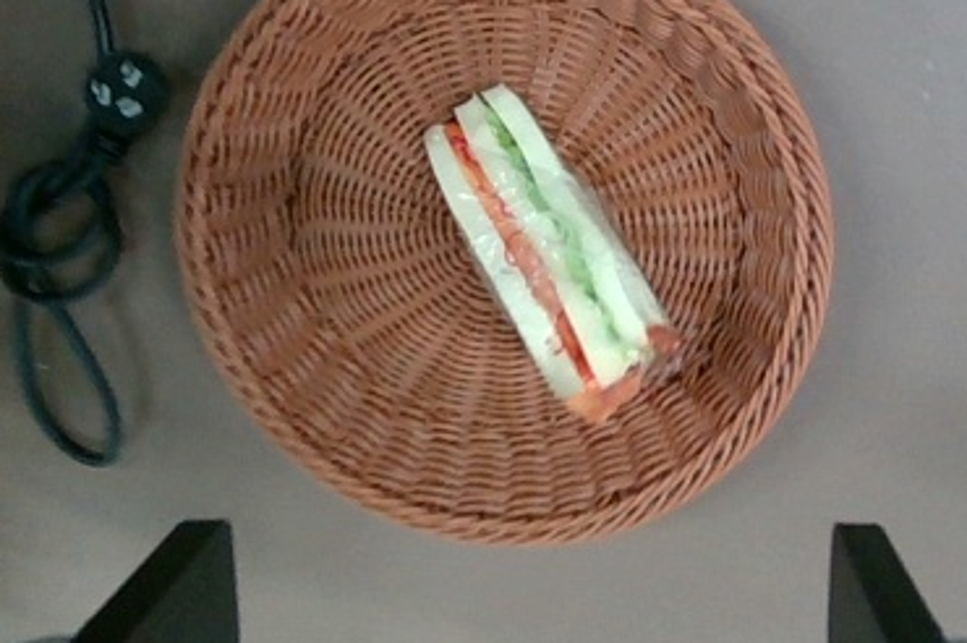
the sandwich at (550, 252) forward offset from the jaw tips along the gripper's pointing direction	24.2 cm.
